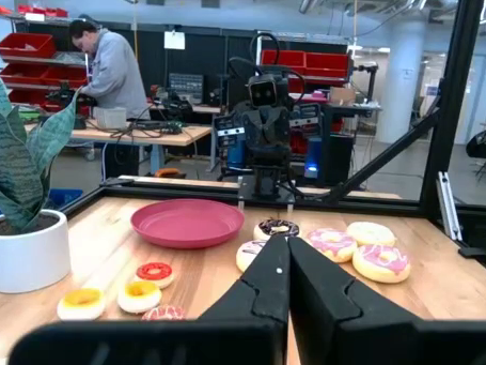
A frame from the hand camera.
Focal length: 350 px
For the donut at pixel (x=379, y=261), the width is 77 mm.
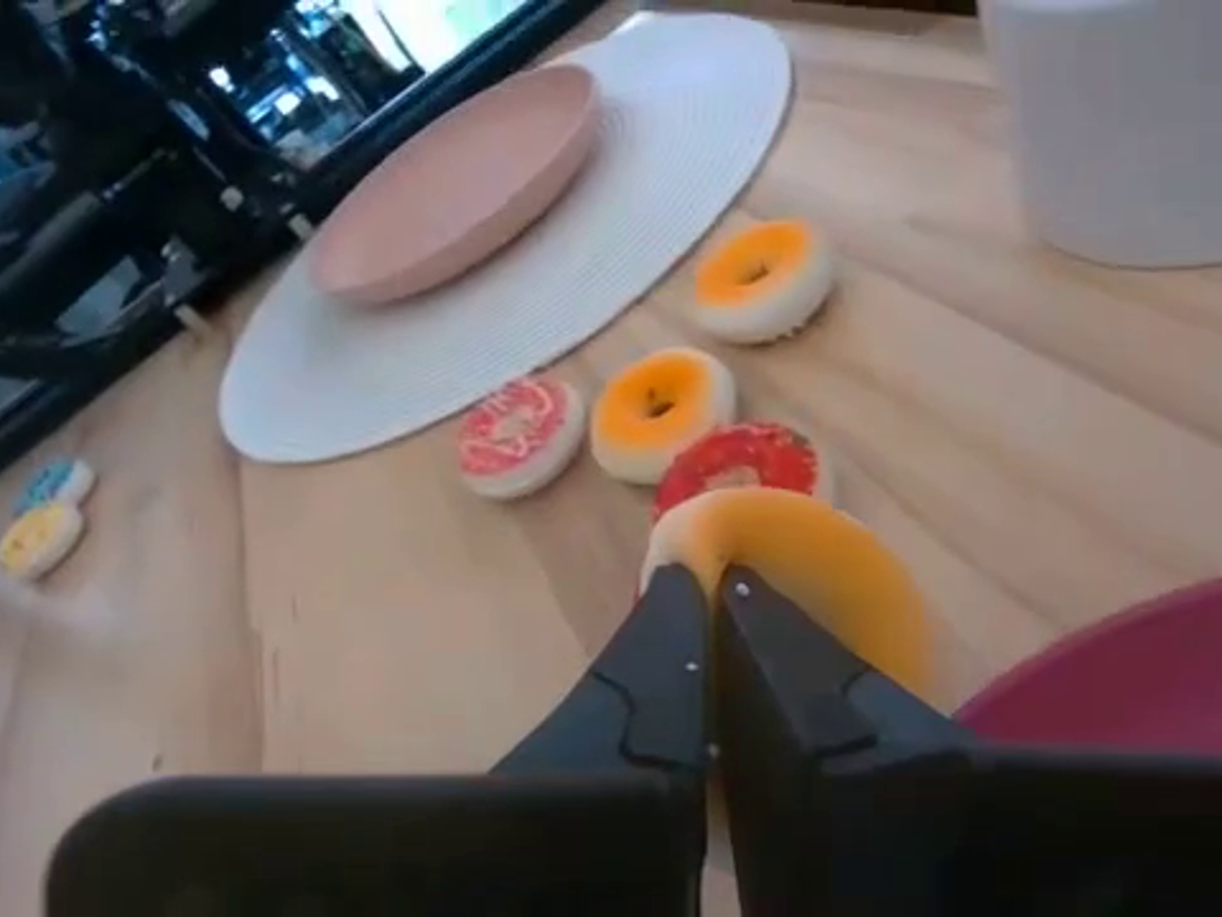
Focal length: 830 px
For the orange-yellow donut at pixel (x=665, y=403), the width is 46 mm.
